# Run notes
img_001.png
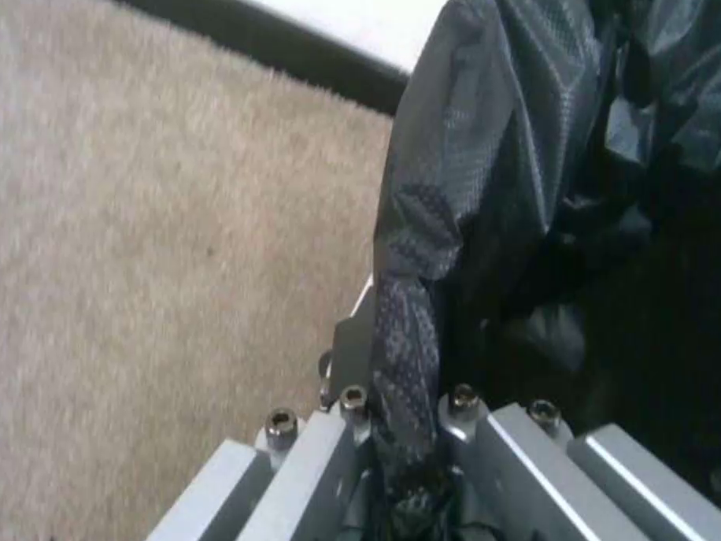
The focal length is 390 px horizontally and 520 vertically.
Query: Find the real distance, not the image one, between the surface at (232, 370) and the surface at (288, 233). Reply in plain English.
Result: The straight-line distance between the surface at (232, 370) and the surface at (288, 233) is 12.4 cm.
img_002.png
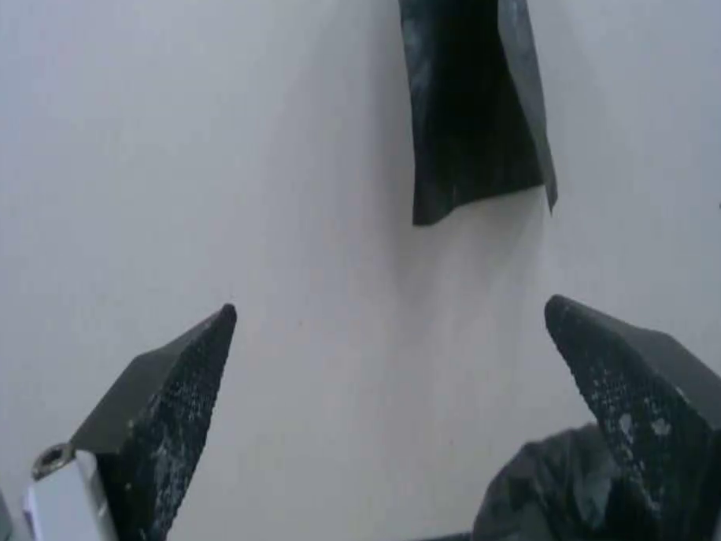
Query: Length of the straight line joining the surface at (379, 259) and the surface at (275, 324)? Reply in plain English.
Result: The distance of the surface at (379, 259) from the surface at (275, 324) is about 12.5 cm.
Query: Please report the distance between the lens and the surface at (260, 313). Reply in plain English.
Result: Looking through the camera, the surface at (260, 313) is about 40.8 cm away.
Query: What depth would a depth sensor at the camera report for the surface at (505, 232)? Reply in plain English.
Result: The surface at (505, 232) is at a depth of 45.0 cm.
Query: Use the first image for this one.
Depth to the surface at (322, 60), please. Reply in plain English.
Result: The image puts the surface at (322, 60) at a depth of 46.6 cm.
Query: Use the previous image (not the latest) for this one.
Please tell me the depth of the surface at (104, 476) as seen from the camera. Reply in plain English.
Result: Along the camera's viewing axis, the surface at (104, 476) is 29.0 cm out.
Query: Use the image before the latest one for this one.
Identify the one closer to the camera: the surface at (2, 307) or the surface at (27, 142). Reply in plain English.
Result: Depth-wise, of the surface at (2, 307) and the surface at (27, 142), the nearer is the surface at (2, 307).
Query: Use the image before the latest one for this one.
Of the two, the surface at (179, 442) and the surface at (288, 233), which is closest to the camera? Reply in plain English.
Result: Measured from the camera, the closer of the surface at (179, 442) and the surface at (288, 233) is the surface at (179, 442).
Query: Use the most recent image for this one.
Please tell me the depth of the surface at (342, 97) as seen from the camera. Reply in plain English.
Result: The distance from the camera to the surface at (342, 97) is 36.8 cm.
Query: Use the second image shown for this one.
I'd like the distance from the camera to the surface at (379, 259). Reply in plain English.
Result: By my estimate, the surface at (379, 259) is 41.5 cm from the camera.
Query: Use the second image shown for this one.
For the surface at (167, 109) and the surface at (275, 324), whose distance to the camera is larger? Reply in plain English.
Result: Between the surface at (167, 109) and the surface at (275, 324), the more distant from the lens is the surface at (275, 324).
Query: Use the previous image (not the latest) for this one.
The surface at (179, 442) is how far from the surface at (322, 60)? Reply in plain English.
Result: A string stretched from the surface at (322, 60) to the surface at (179, 442) would measure 35.1 cm.
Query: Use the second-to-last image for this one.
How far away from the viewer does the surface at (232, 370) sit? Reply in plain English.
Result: The z-distance from the camera to the surface at (232, 370) is 34.9 cm.
